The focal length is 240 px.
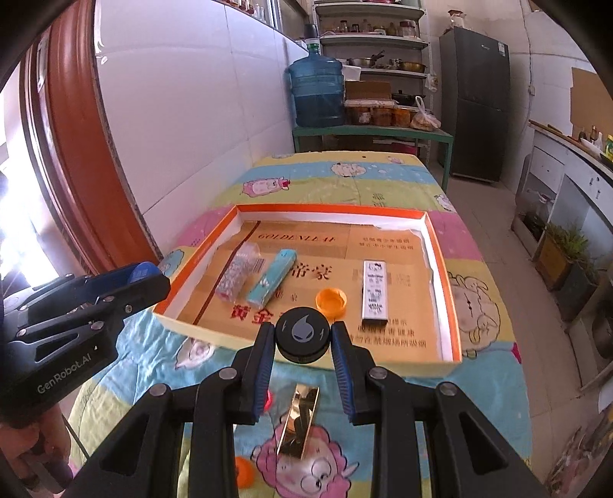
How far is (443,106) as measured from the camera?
1492 millimetres

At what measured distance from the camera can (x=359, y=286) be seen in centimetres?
25.0

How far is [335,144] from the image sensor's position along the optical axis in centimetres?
169.1

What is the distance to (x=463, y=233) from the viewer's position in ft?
1.017

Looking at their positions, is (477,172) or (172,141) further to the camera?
(477,172)

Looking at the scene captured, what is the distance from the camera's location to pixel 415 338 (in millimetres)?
198

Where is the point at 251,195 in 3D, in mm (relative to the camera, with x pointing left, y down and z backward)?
(111, -149, -467)

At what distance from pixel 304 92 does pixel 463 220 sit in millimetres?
1193

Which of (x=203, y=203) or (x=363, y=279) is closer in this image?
(x=363, y=279)

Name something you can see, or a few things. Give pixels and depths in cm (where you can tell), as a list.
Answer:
- white box [374,291]: 22.9 cm
- black cap [303,337]: 11.6 cm
- clear spotted box [238,277]
- light blue box [272,283]: 25.2 cm
- orange cap [331,301]: 23.5 cm

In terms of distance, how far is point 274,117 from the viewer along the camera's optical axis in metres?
0.801

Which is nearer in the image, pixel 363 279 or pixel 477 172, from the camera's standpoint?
pixel 363 279

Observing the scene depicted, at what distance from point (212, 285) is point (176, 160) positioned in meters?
0.275

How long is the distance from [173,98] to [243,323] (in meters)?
0.432

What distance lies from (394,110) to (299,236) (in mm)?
1038

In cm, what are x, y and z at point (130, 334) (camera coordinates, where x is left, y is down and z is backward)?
(22.1, 8.6, -23.0)

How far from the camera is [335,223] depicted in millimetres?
347

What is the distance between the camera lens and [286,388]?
0.179 metres
